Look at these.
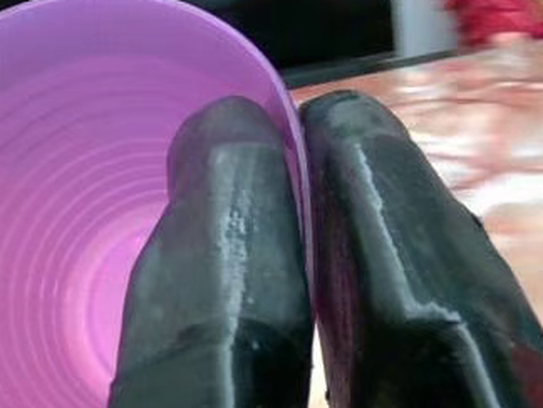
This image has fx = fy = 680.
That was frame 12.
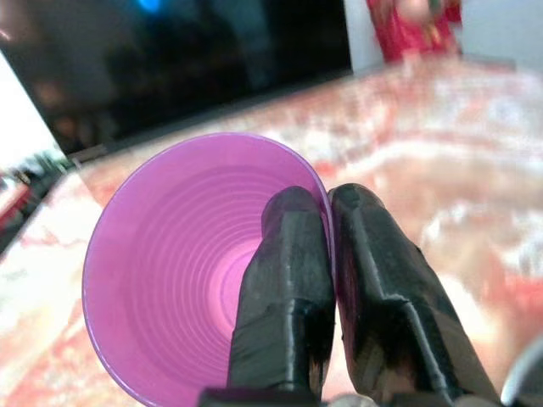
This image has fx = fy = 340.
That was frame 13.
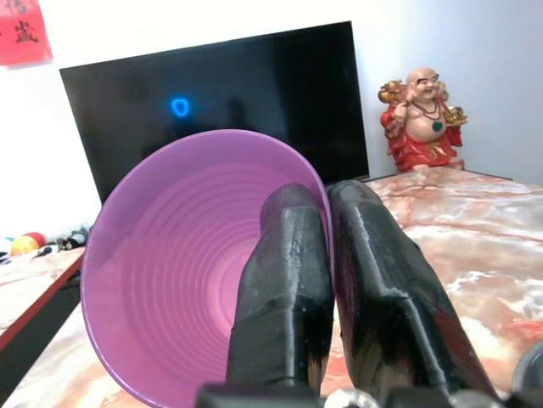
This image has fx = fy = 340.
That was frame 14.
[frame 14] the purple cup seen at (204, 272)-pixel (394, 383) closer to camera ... Pixel (394, 383).
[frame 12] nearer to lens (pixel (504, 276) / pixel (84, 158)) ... Pixel (504, 276).
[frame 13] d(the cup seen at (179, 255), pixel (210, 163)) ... 4 cm.
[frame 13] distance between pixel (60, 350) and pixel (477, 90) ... 68 cm.
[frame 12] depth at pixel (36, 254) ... 13 cm.
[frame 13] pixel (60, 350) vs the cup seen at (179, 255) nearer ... The cup seen at (179, 255).
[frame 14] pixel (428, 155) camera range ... 133 cm.
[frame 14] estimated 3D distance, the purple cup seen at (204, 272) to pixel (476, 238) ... 50 cm.
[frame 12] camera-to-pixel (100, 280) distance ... 15 cm.
